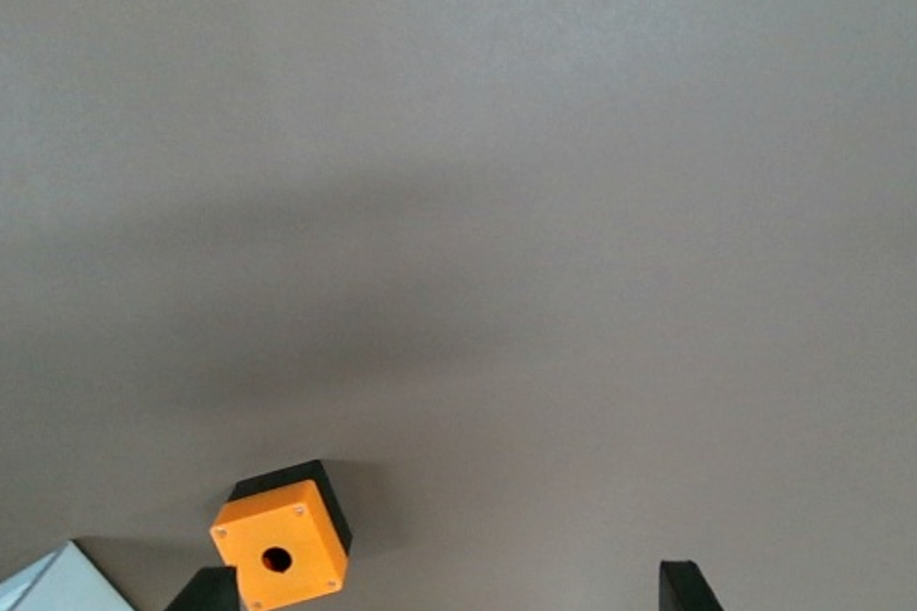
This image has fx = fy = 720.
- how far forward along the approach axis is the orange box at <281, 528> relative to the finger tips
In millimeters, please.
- around 322 mm
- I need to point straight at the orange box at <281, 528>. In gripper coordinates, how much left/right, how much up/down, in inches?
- left: 5.4 in, down: 5.0 in
